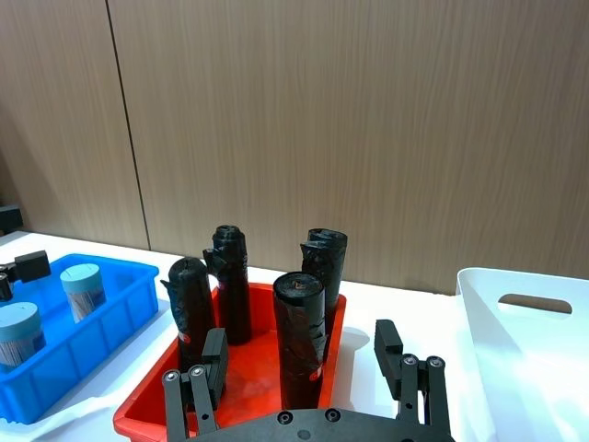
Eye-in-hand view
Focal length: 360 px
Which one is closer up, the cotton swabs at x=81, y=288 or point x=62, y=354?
point x=62, y=354
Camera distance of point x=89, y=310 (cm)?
51.0
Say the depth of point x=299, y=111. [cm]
56.7
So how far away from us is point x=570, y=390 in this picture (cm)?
40.9
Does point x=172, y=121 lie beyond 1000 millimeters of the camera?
no
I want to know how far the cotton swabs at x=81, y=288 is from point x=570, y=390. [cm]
62.0
